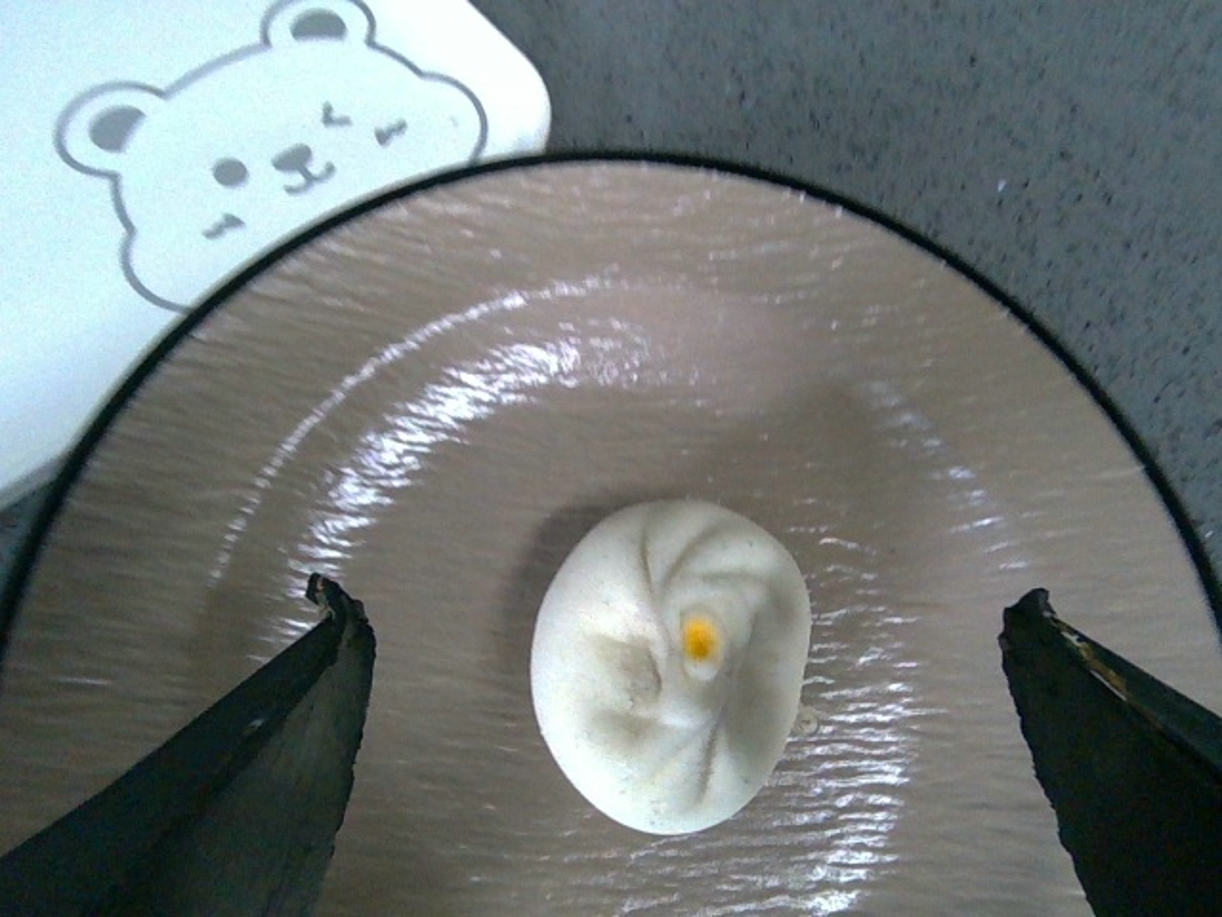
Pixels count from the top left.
The breadth of the small cream-white pleated bun at x=673, y=669 is about 0.05 metres.
In this image, the depth of the small cream-white pleated bun at x=673, y=669 is roughly 0.13 metres.
